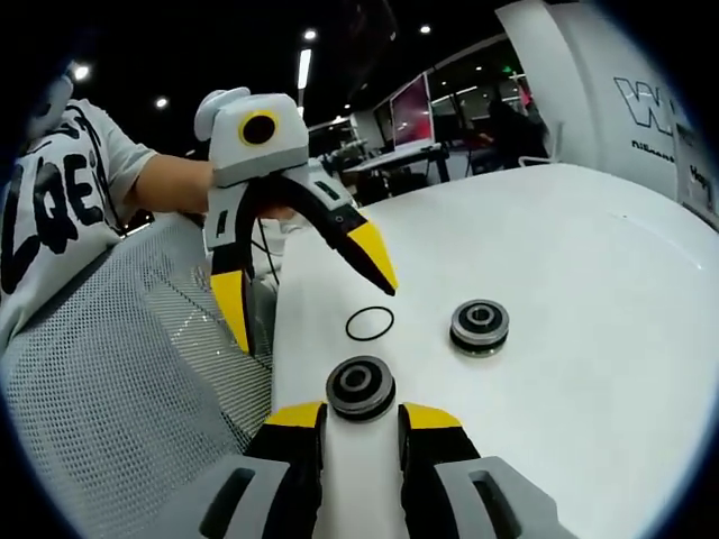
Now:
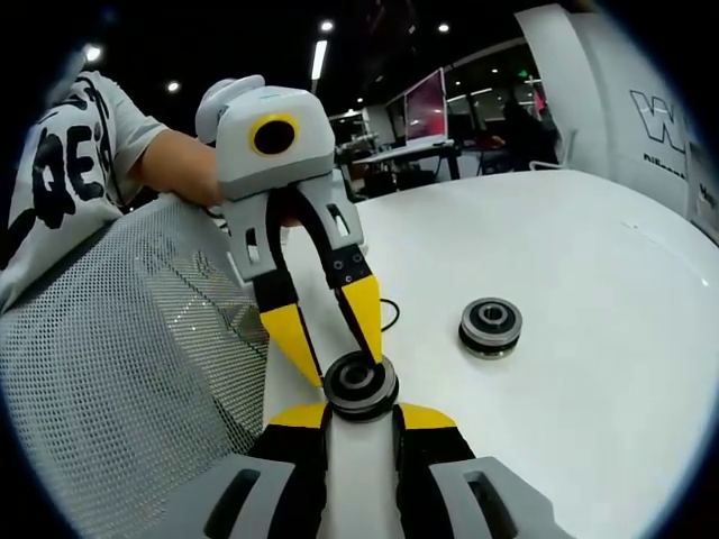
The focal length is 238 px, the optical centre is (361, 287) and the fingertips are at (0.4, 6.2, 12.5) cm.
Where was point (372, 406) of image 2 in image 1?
[370, 407]
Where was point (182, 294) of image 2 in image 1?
[182, 309]
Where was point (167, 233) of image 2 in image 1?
[165, 251]
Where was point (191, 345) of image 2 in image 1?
[195, 357]
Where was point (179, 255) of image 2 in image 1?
[176, 271]
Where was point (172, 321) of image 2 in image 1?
[174, 335]
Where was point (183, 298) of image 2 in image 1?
[183, 312]
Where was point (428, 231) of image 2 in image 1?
[418, 237]
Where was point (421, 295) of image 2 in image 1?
[414, 298]
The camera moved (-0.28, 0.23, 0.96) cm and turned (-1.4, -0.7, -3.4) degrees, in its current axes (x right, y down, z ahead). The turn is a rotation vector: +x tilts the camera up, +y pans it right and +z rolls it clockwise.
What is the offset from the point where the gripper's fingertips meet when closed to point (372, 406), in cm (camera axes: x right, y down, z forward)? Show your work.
Same point in image 1: (370, 407)
Lens distortion: small
Without the rotation = (370, 407) rotated by (1.4, 0.7, 3.4) degrees = (366, 400)
Disparity in x = 366 - 372 = -6 px, too small to triangulate
Depth by eye: about 11.1 cm
Right of the camera: about 0.5 cm
Down from the camera: about 6.1 cm
From the fingertips = (right, down, depth) - fingertips = (0.5, 6.1, 11.1) - (0.4, 6.2, 12.5) = (0.1, -0.1, -1.4) cm
Between the fingers? yes
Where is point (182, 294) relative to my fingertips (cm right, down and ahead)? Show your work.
Same point in image 1: (182, 309)
Lens distortion: too large to triangulate
Depth by eye: about 16.5 cm
Right of the camera: about -15.7 cm
Down from the camera: about 0.7 cm
From the fingertips = (right, down, depth) - fingertips = (-15.7, 0.7, 16.5) - (0.4, 6.2, 12.5) = (-16.1, -5.5, 4.0) cm
Between the fingers? no
